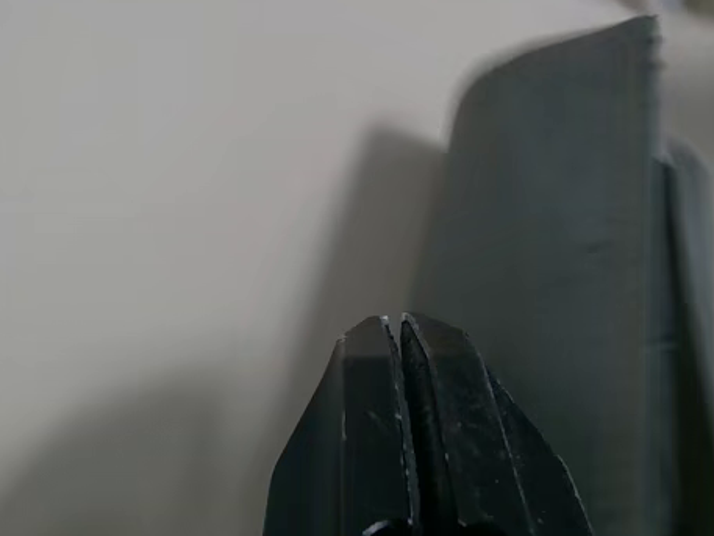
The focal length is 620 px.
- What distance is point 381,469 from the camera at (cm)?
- 6.2 cm.
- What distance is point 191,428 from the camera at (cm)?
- 11.7 cm.
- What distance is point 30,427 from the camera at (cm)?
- 11.0 cm.
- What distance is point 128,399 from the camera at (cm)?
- 11.7 cm.
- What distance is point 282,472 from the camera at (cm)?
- 6.4 cm.
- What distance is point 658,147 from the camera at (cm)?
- 11.1 cm.
